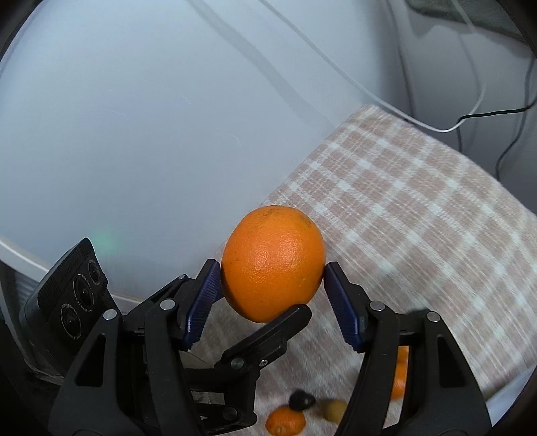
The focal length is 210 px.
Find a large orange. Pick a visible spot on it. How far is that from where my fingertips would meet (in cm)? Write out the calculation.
Where the fingertips would meet: at (272, 268), depth ≈ 12.9 cm
Large orange: at (273, 258), depth ≈ 10.5 cm
Forward = object depth - fingertip depth = 10.5 - 12.9 = -2.4 cm
Right of the fingertips ≈ 0.0 cm
Down from the fingertips ≈ -1.3 cm
Straight-line distance = sqrt(forward^2 + right^2 + down^2) = sqrt((-2.4)^2 + 0.0^2 + (-1.3)^2) = 2.7 cm
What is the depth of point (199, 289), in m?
0.085
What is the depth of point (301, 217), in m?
0.120
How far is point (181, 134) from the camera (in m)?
0.169
